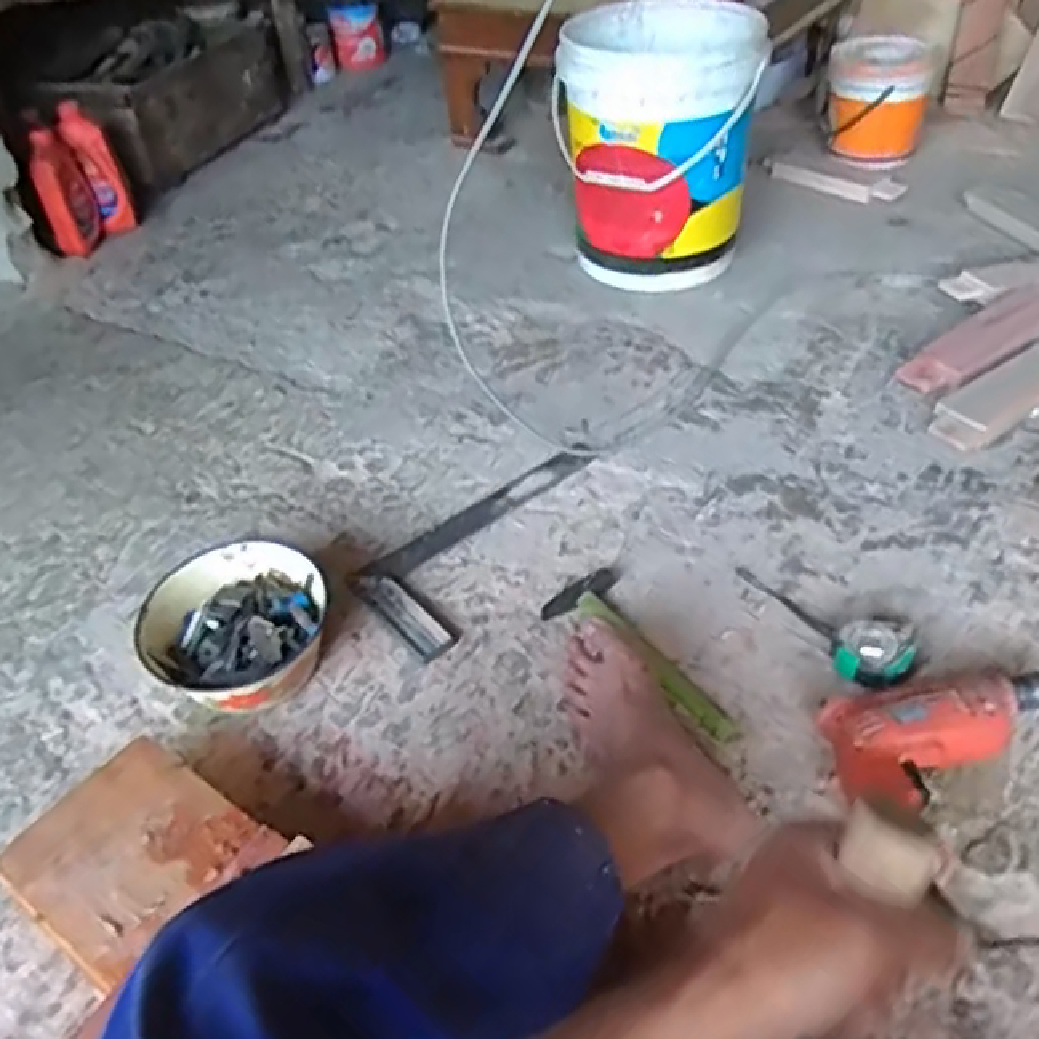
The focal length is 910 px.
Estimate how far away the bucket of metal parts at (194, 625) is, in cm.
92.8
